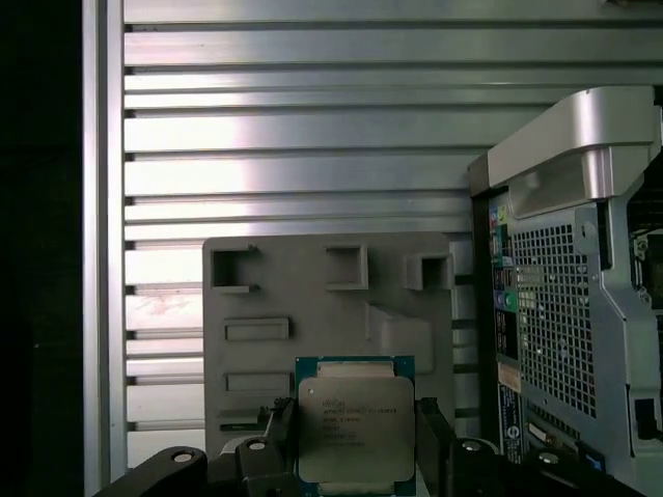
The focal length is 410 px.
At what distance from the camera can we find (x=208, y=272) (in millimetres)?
320

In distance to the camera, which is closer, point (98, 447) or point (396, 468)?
point (396, 468)

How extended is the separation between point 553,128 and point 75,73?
1.363 metres

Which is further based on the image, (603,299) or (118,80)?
(118,80)

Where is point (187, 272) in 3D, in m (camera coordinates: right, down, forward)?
(-0.128, 0.021, 0.365)

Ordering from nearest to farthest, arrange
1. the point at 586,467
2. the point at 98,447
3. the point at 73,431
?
the point at 586,467, the point at 98,447, the point at 73,431

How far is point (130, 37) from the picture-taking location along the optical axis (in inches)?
14.75

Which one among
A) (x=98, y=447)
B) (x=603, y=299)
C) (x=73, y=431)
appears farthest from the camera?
(x=73, y=431)

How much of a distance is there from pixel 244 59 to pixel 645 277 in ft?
1.331

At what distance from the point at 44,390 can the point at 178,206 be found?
3.691ft

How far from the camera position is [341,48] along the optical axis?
0.380 metres

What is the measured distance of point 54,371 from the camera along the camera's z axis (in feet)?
3.784

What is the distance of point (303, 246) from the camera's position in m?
0.364

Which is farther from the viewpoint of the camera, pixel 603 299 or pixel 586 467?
pixel 603 299

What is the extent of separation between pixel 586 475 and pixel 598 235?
159 millimetres

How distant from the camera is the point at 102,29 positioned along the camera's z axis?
376 mm

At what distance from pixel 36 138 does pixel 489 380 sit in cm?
135.2

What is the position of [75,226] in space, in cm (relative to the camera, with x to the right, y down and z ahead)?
(-73.6, -6.3, 117.1)

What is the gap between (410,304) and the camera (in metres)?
0.365

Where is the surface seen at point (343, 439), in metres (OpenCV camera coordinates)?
(0.005, 0.069, 0.148)

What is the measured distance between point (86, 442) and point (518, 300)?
0.380 metres

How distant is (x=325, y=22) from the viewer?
1.252 feet

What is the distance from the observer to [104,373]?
1.177 ft
